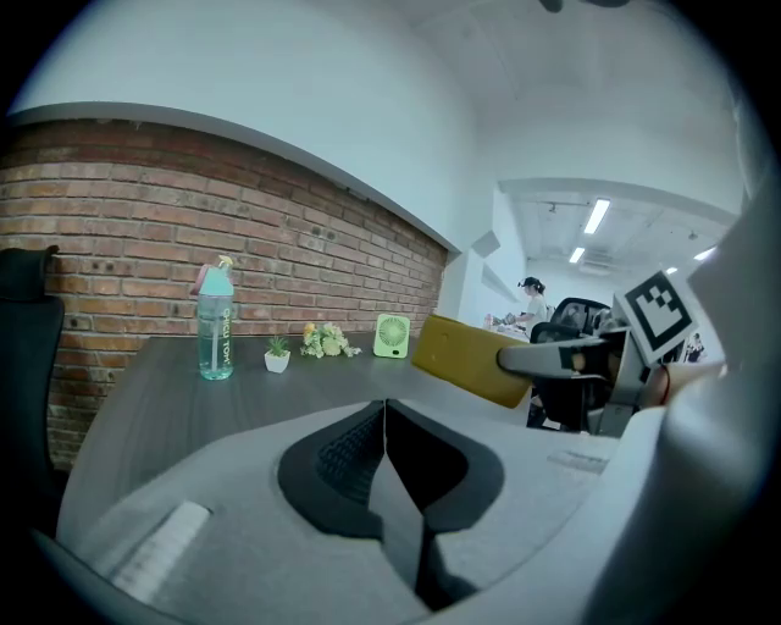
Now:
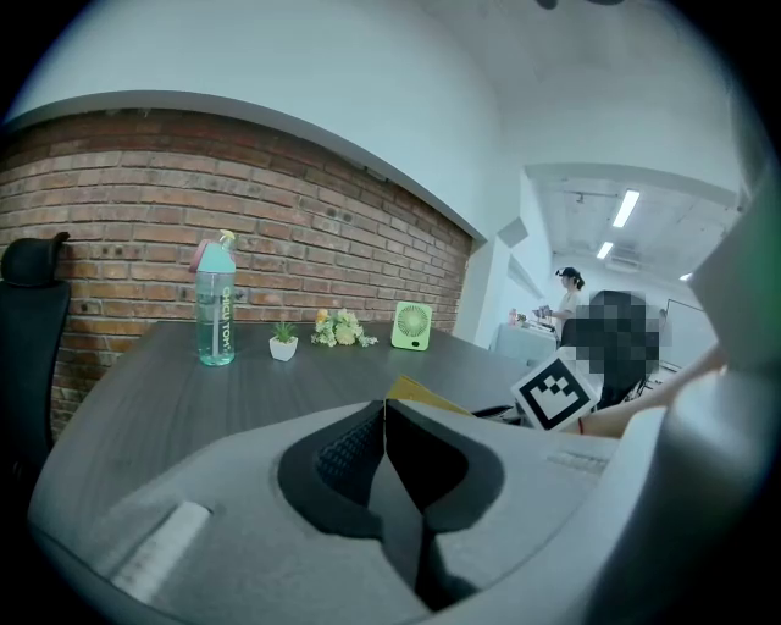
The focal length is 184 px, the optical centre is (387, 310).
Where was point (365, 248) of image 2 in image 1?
[347, 264]
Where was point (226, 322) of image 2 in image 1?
[226, 340]
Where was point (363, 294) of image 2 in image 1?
[346, 307]
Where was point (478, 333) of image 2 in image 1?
hidden
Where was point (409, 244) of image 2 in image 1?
[388, 259]
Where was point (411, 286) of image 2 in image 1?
[391, 297]
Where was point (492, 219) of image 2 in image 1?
[466, 232]
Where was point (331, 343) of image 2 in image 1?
[319, 355]
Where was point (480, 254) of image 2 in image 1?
[455, 265]
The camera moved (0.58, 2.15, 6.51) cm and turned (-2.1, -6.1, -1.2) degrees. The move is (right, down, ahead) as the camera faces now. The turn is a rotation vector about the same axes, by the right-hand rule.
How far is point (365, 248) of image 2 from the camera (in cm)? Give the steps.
Same point in image 1: (347, 264)
Lens distortion: small
Corrected for the turn = (347, 264) rotated by (2.1, 6.1, 1.2) degrees = (368, 257)
Parallax in y = 257 − 248 = 9 px, too small to triangulate
Depth by eye ≈ 79.7 cm
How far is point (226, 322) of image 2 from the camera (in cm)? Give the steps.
Same point in image 1: (226, 340)
Lens distortion: too large to triangulate
Depth by eye ≈ 30.3 cm
